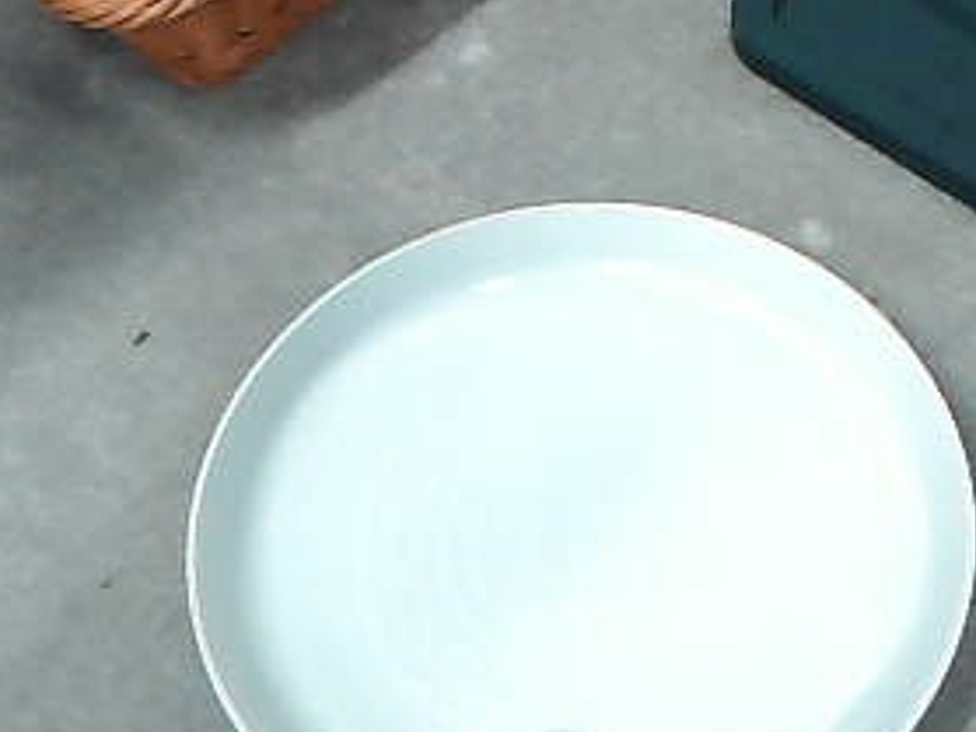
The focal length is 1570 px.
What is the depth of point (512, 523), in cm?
39.1
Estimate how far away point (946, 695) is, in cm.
35.5
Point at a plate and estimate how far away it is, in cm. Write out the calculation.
Pixel: (596, 474)
Edge pixels: (189, 589), (971, 498)
Span in the image = sqrt((971 - 189)^2 + (589 - 498)^2) = 787 px
Actual span ≈ 18.5 cm
Distance from the camera = focal length * actual span / span in the image = 1570 * 18.5 / 787 = 36.9 cm
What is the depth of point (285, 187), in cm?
46.8
